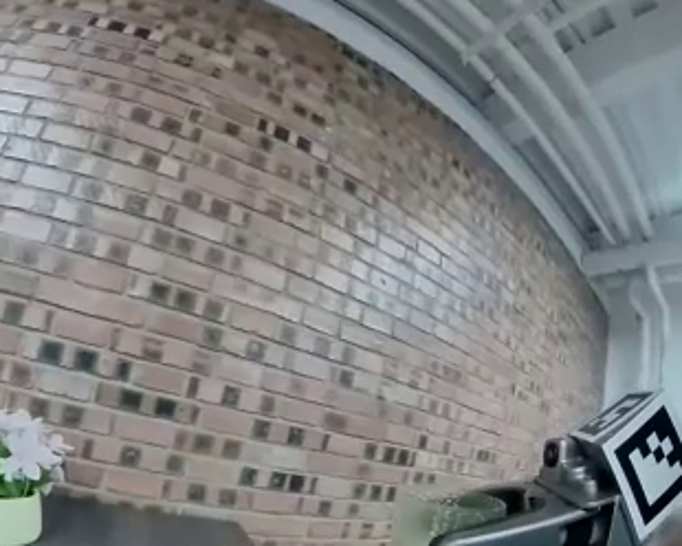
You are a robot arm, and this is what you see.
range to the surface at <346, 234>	0.996 m
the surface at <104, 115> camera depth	0.664 m
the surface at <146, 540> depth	0.370 m
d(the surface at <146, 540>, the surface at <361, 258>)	0.884 m
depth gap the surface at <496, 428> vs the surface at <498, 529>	1.164 m
